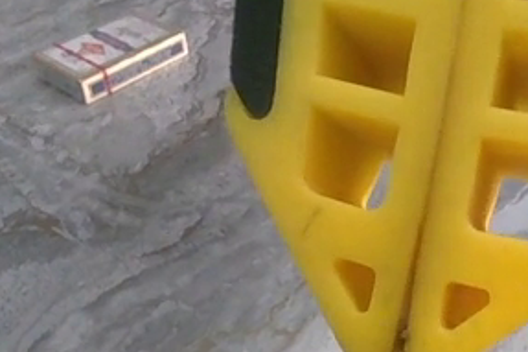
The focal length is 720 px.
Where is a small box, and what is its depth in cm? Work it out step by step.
Position in the image: (107, 59)
Endpoints: (50, 82), (178, 31)
Size in the image = sqrt((178 - 50)**2 + (82 - 31)**2) = 138 px
Physical size ~ 9.4 cm
Depth = focal length * physical size / size in the image = 720 * 9.4 / 138 = 49.0 cm
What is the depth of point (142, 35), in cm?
50.7
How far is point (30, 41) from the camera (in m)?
0.542
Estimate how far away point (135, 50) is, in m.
0.491
